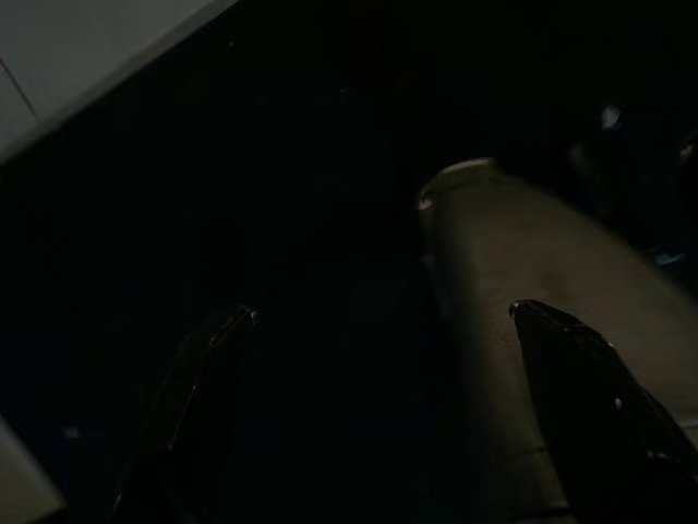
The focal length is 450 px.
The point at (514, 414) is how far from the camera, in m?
0.105
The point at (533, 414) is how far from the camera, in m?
0.100
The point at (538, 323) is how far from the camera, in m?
0.094
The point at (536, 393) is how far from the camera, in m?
0.096
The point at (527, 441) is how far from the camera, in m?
0.099
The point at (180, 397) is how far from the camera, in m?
0.073
